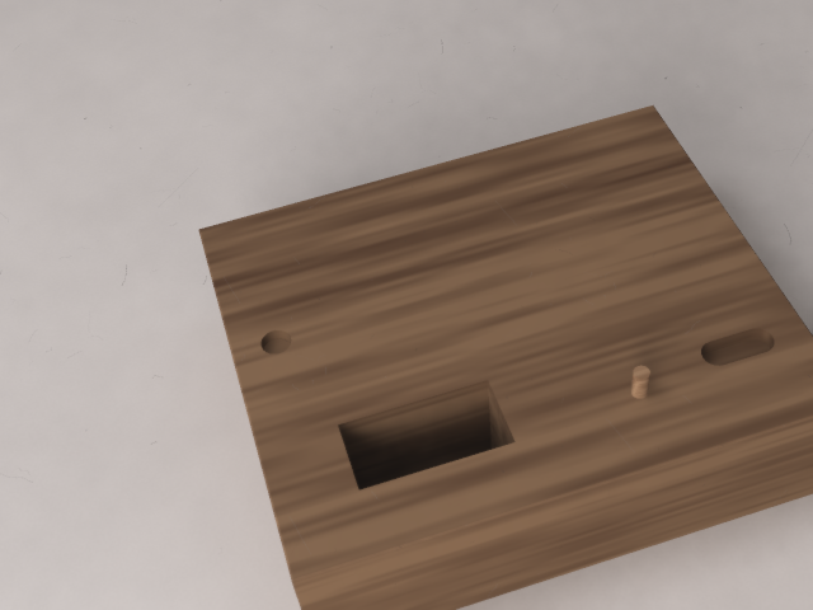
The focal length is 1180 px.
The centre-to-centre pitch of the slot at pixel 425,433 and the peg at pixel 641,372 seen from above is 56 mm.
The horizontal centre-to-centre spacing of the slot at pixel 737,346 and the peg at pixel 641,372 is 30 mm.
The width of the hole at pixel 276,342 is 8 mm.
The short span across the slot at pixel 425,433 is 21 mm.
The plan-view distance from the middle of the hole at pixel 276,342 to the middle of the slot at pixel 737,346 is 124 mm.
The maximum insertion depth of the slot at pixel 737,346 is 5 mm.
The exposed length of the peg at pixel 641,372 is 8 mm.
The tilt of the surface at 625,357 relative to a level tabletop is 0°.
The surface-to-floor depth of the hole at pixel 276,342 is 4 mm.
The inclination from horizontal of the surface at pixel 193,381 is 0°.
